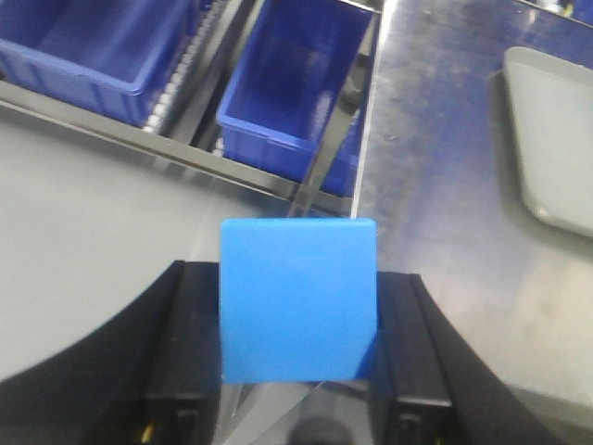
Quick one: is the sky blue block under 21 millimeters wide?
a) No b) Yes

a

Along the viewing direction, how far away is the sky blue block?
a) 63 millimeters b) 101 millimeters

b

